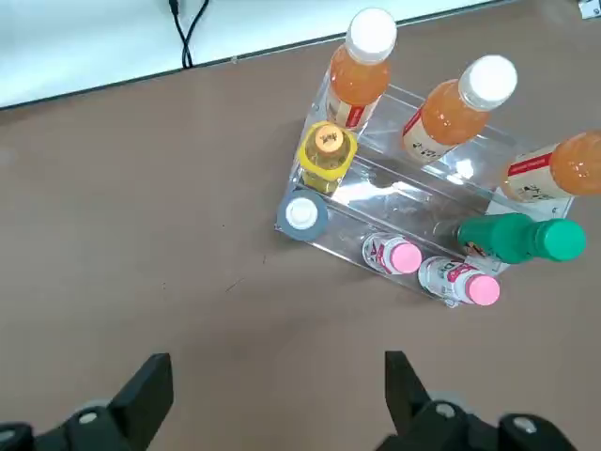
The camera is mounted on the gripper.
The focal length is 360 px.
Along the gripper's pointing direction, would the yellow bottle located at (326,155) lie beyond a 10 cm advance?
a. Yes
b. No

a

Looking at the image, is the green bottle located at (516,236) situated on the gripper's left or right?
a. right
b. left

a

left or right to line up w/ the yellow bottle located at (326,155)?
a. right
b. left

a

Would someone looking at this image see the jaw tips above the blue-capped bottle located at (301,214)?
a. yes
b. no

b

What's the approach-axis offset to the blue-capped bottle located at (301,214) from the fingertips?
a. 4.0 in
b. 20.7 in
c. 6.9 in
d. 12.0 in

d

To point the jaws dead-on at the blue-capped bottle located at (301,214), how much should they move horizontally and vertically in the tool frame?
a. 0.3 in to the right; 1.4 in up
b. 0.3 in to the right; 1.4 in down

a

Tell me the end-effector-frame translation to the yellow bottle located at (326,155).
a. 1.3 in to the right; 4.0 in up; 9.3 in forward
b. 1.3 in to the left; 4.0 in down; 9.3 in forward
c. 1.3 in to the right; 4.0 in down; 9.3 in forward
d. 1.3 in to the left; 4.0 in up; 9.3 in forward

a

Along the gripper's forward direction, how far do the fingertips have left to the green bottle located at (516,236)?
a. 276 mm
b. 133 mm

a

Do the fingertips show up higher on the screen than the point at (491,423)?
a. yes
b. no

a

